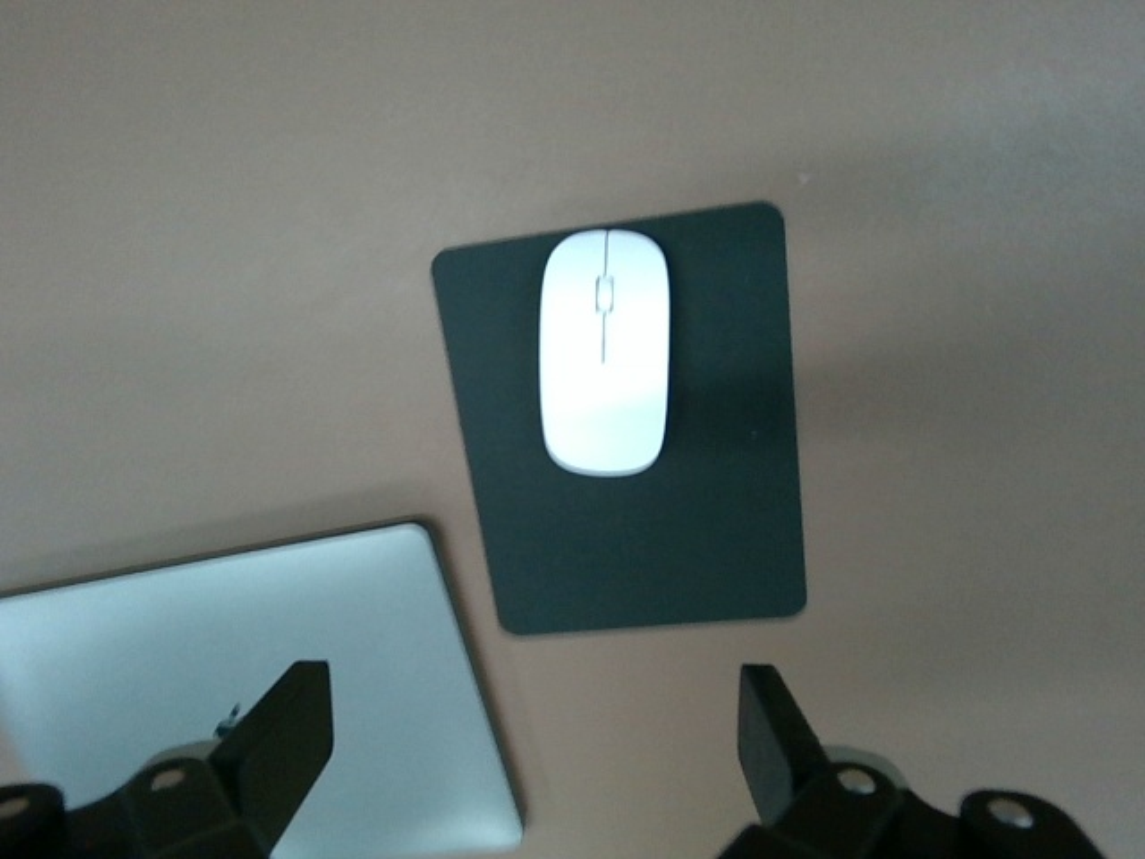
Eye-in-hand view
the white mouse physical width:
0.058 meters.
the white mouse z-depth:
0.308 meters.
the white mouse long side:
0.114 meters.
